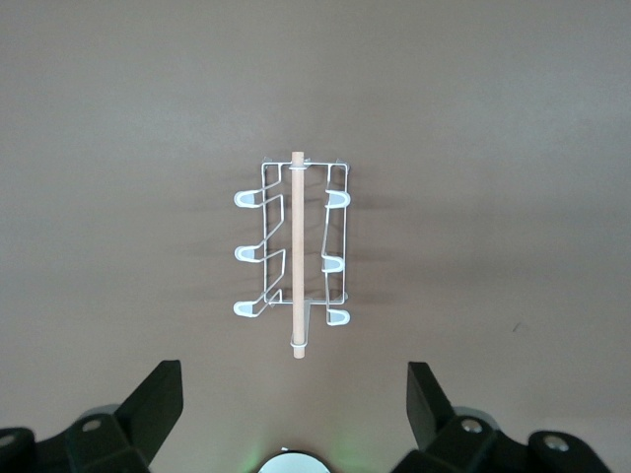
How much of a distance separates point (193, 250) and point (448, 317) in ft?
1.444

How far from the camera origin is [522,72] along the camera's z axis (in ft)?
1.852

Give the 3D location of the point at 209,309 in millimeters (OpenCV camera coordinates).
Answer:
(-186, 118, 650)

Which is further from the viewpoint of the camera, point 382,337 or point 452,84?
point 382,337

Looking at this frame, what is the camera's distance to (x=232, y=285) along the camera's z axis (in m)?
0.640

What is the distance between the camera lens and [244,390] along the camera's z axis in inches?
26.79

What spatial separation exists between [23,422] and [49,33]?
67.3 centimetres

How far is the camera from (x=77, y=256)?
635 mm

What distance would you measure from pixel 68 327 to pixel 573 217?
2.846 ft

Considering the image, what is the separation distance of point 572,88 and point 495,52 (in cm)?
12.9

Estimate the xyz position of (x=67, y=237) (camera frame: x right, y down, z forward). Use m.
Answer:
(-0.416, -0.005, 0.628)

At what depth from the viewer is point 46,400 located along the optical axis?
691 millimetres

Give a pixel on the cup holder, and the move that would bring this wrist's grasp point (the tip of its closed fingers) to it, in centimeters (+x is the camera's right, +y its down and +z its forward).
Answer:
[331,264], offset (2.6, -3.3, 30.0)

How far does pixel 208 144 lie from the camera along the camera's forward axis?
0.594m

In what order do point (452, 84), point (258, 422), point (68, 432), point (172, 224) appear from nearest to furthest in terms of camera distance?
point (68, 432), point (452, 84), point (172, 224), point (258, 422)

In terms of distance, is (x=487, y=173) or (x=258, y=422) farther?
(x=258, y=422)

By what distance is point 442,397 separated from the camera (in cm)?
12.1

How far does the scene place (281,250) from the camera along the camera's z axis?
62.3 cm
